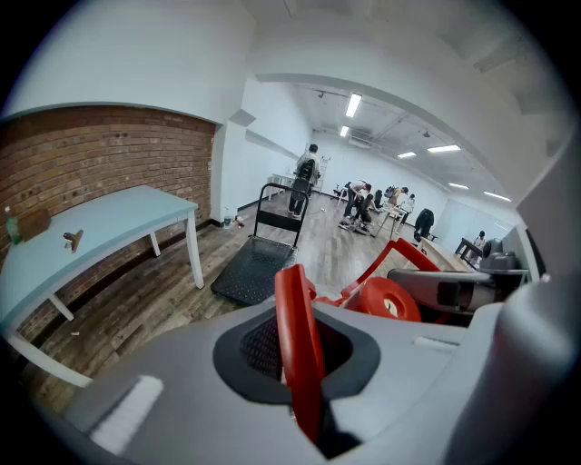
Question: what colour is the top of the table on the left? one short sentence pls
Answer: The table top is pale blue.

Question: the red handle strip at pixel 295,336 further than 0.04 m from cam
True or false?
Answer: true

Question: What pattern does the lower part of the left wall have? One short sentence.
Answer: It has a brown brick pattern.

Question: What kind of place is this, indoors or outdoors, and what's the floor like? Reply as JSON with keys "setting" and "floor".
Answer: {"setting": "indoors, large open room", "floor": "wood-look planks"}

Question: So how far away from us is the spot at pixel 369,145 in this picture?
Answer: 4.85 m

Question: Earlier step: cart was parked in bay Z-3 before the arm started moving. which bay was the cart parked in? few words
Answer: Bay Z-3

